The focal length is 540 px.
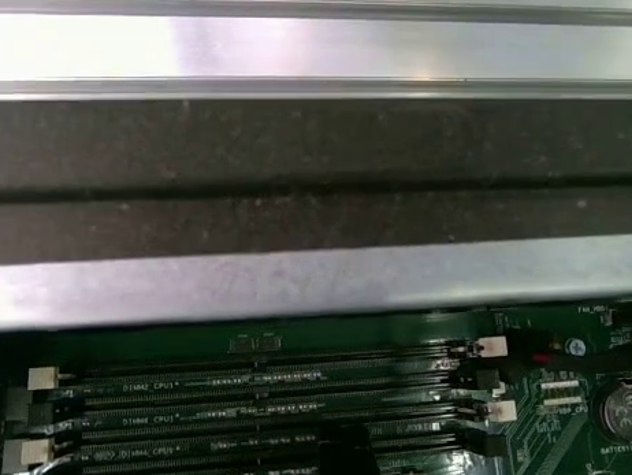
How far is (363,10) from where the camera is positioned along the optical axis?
24.7cm

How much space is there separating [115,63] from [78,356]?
12.1 cm

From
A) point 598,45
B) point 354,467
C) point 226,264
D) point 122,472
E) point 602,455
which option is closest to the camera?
point 226,264

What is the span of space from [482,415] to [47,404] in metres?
0.135

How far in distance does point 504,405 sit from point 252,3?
0.194 m

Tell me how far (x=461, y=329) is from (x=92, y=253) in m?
0.173

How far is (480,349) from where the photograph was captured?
182 millimetres

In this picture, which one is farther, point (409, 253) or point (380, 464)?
point (380, 464)

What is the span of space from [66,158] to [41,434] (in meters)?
0.148

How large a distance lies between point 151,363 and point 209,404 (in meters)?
0.024

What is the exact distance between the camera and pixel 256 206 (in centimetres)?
4.6

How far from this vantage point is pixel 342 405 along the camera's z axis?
0.610ft

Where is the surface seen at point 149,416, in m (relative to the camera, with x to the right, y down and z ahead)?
(-0.054, 0.059, 0.178)

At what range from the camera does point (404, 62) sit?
9.60 inches

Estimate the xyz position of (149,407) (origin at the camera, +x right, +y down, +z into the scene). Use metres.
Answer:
(-0.055, 0.056, 0.179)

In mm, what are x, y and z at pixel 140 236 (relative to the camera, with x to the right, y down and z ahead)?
(-14, 0, 44)

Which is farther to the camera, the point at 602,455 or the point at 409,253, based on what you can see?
the point at 602,455

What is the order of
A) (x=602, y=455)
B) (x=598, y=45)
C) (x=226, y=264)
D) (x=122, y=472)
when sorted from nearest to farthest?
(x=226, y=264) < (x=122, y=472) < (x=602, y=455) < (x=598, y=45)

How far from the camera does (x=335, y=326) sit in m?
0.193

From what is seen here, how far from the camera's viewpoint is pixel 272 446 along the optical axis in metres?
0.181

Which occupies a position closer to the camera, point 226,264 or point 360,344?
point 226,264

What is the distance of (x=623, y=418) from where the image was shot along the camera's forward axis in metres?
0.193

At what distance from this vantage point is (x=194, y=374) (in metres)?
0.183
